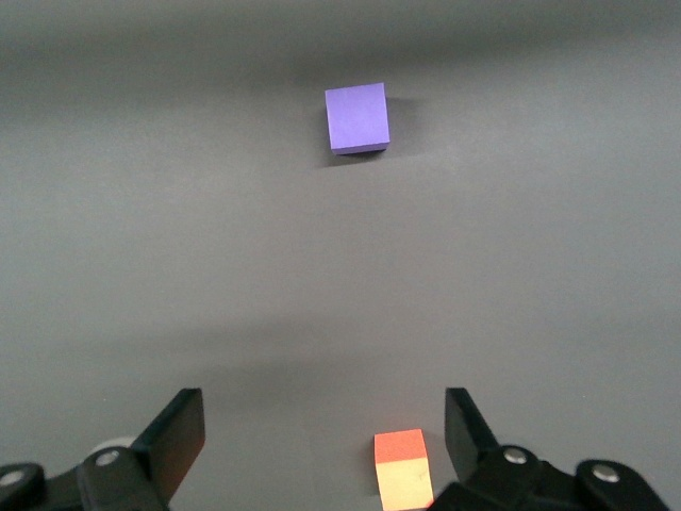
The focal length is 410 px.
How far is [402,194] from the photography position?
0.487 metres

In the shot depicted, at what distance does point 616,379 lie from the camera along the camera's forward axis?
50.3 cm

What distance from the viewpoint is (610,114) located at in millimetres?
463

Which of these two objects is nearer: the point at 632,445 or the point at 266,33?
the point at 266,33

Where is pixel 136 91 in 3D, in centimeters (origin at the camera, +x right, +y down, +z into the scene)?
(-24.6, -19.8, 48.7)

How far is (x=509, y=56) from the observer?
460 mm

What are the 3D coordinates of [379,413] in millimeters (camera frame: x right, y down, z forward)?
(46, 200, 524)

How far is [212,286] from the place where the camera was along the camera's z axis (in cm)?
51.3

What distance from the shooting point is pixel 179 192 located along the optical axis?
1.640 ft

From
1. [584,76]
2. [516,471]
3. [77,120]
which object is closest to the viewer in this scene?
[516,471]

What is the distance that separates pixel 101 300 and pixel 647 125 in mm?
689

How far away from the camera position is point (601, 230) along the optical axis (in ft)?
1.576

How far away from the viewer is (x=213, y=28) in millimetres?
473

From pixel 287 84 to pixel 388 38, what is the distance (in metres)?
0.126

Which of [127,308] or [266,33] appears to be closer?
[266,33]

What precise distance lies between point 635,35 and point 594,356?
369 mm

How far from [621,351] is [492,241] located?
0.696ft

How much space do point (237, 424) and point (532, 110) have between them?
1.734ft

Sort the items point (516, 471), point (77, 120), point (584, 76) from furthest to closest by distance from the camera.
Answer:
1. point (77, 120)
2. point (584, 76)
3. point (516, 471)

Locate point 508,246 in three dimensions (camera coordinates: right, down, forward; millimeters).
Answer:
(196, -13, 488)

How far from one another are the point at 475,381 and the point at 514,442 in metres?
0.097

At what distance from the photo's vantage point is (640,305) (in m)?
0.490

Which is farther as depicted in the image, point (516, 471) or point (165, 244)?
point (165, 244)
